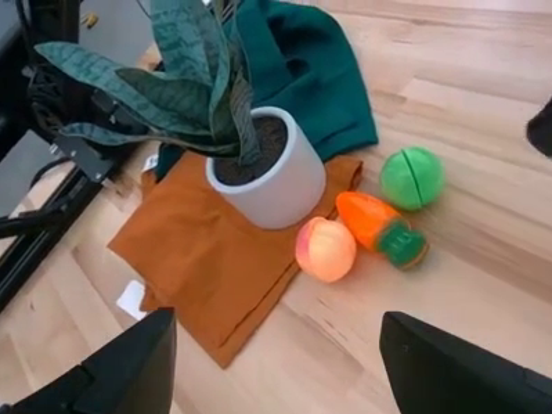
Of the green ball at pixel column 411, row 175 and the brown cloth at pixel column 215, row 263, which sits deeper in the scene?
The brown cloth
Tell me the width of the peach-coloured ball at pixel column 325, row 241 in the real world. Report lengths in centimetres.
5.0 cm
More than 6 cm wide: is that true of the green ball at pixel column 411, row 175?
Nope
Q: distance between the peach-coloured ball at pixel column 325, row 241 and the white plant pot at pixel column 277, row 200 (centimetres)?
7.0 cm
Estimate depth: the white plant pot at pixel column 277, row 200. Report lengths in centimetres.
41.0 cm
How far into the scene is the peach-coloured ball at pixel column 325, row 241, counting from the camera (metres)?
0.363 m
